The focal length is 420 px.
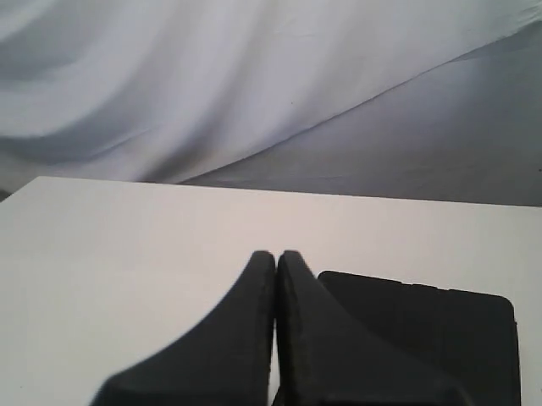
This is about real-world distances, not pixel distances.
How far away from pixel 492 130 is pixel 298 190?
456mm

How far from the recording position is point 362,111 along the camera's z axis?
87.3 cm

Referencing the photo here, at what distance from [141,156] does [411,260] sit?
2.659ft

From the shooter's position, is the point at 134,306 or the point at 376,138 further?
the point at 376,138

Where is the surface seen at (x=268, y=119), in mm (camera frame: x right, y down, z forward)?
(-3, -150, 949)

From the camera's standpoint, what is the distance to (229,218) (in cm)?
73.8

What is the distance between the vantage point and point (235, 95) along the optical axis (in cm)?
92.8

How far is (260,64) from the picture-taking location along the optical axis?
34.15 inches

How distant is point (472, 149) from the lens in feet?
2.79

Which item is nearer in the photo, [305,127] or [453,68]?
[453,68]

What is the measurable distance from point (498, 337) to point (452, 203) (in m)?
0.28

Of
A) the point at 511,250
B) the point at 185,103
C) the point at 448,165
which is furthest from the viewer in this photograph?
the point at 185,103

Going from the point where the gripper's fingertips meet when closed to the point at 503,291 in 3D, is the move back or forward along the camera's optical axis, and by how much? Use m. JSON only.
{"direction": "forward", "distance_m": 0.383}

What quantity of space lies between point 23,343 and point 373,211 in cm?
55.6

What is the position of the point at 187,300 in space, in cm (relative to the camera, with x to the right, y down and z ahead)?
(-11.9, 16.6, 60.3)

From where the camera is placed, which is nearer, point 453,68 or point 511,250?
point 511,250

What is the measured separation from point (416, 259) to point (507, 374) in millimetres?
210

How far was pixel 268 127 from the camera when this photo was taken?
0.96 metres

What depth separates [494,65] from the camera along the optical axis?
74.2 cm

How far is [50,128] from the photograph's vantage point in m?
1.18

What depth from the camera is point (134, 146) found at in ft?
3.70

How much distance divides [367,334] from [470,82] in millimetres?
809

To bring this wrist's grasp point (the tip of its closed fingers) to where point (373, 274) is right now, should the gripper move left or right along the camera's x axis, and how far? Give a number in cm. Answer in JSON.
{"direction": "right", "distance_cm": 13.8}

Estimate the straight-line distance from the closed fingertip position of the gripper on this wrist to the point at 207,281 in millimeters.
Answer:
526

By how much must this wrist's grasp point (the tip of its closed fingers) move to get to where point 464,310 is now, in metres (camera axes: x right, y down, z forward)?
(0.198, 0.096, 0.313)

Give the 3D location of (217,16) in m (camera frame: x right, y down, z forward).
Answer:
(-0.104, -0.331, 0.822)

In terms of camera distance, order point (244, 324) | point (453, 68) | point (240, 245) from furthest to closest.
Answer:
point (453, 68) > point (240, 245) > point (244, 324)
